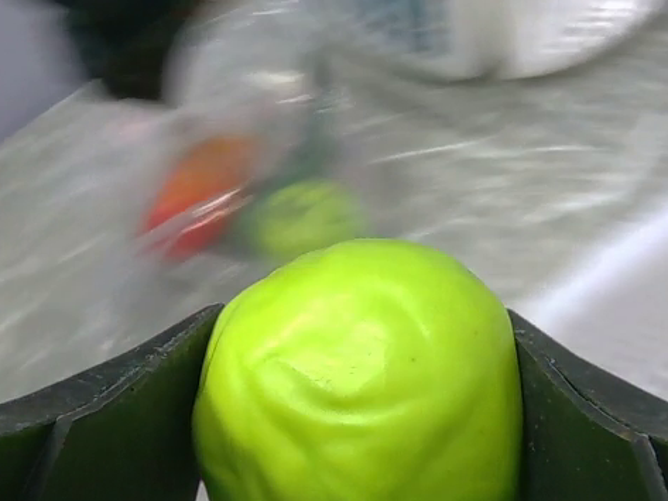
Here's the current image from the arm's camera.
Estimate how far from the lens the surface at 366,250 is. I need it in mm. About 122 mm
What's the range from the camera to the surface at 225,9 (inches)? About 23.9 in
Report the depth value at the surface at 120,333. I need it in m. About 0.401 m
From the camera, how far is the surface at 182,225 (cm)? About 44.4 cm
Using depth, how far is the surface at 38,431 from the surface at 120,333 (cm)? About 34.9 cm
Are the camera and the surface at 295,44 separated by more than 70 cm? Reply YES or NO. NO
